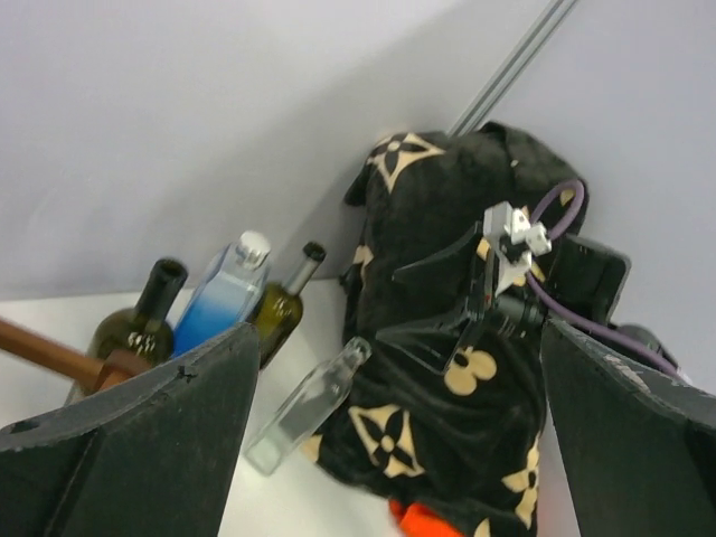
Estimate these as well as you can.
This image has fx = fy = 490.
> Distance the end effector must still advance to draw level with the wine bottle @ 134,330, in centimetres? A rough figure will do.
Something like 17 centimetres.
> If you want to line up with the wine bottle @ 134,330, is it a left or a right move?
Left, no doubt.
